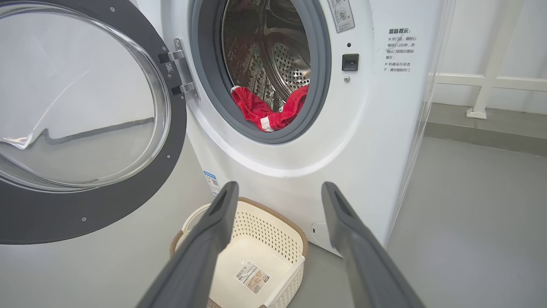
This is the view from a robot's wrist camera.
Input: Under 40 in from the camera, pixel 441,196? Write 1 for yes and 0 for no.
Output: 1
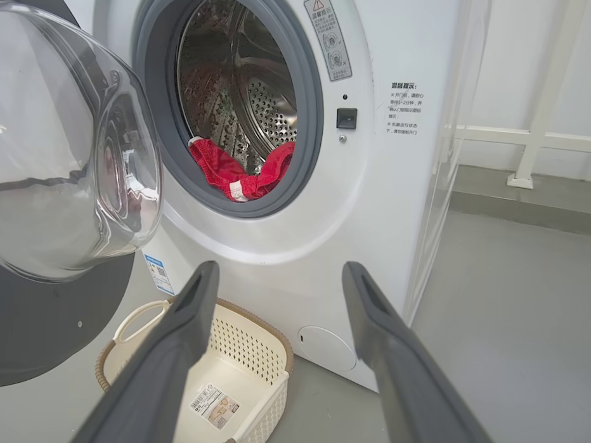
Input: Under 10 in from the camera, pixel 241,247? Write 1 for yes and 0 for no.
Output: 0
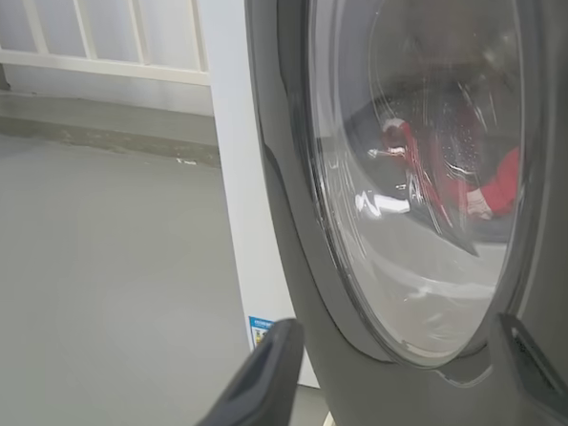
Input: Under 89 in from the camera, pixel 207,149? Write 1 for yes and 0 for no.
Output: 1
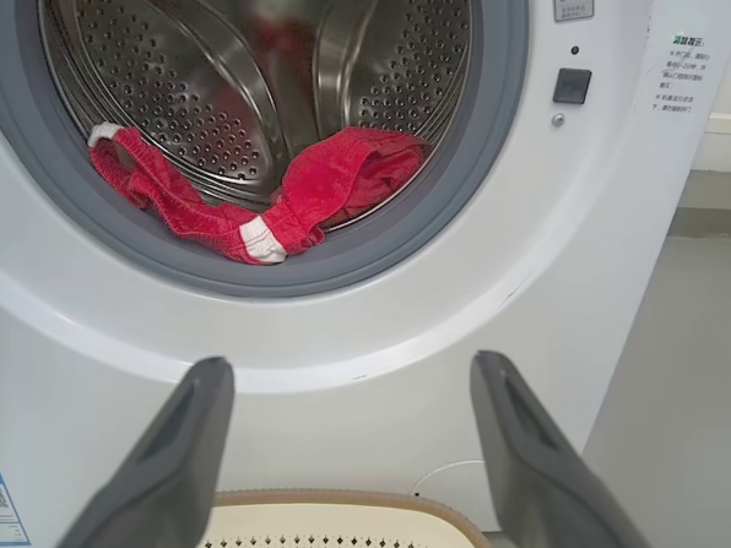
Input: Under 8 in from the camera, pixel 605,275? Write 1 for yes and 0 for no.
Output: 0
